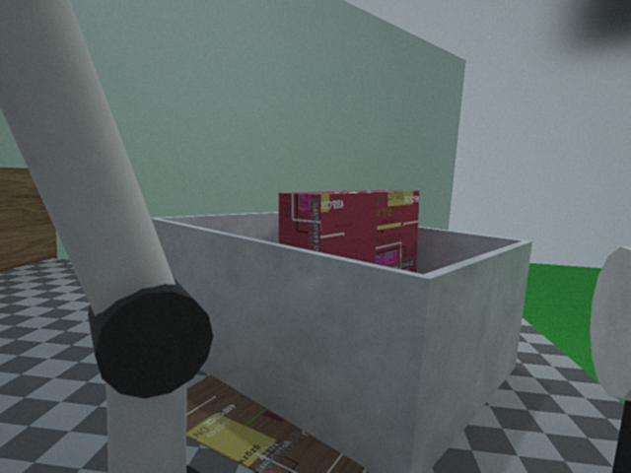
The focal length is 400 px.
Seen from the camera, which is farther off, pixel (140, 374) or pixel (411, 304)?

pixel (411, 304)

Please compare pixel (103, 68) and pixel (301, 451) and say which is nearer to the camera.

pixel (301, 451)

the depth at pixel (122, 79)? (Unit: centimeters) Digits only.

247.2

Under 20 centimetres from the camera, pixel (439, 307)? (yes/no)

no

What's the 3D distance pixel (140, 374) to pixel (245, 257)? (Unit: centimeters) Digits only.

21.3

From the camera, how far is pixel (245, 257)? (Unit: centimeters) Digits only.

40.8

